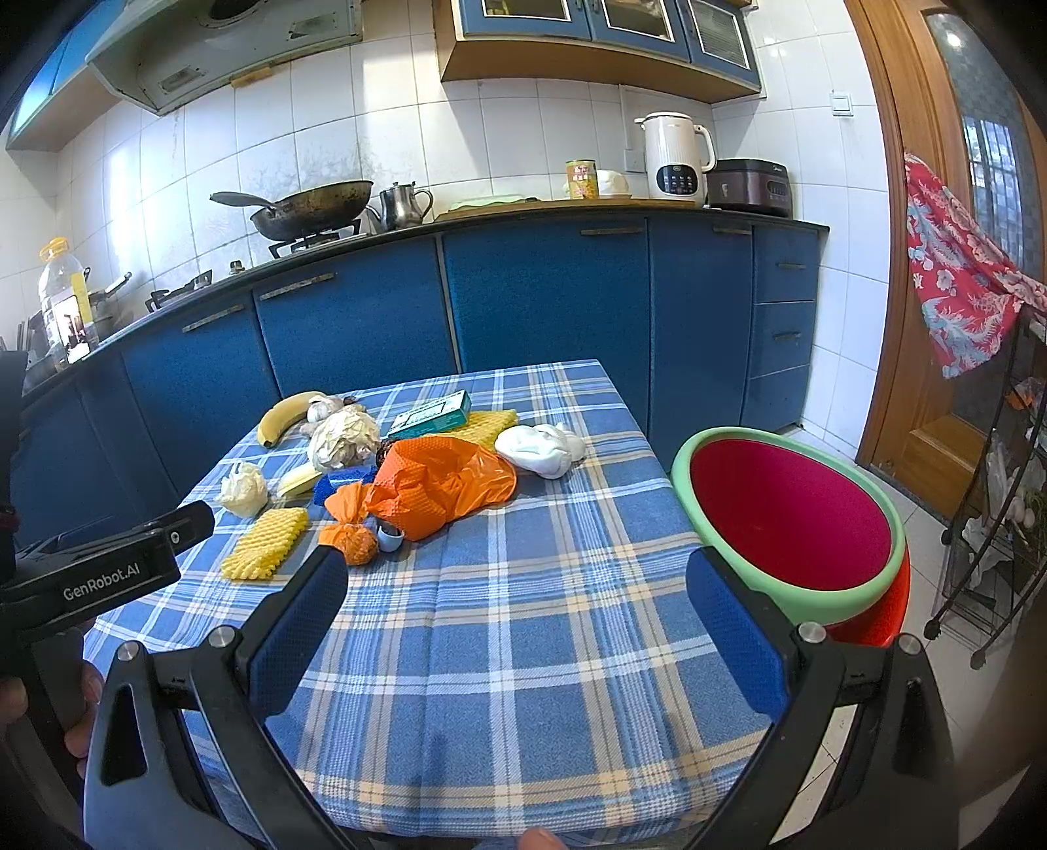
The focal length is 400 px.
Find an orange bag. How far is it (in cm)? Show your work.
Location: (434, 479)
Endpoints: (398, 441), (438, 528)
Span in the image = √((438 - 398)² + (528 - 441)²) = 96 px
Actual span ≈ 7.2 cm
Depth = focal length · actual span / span in the image = 400 · 7.2 / 96 = 30.0 cm
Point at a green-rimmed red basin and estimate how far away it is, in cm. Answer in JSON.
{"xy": [801, 524], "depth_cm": 38.9}
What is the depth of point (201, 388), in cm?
64.1
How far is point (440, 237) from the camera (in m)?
0.690
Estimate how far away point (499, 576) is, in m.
0.255
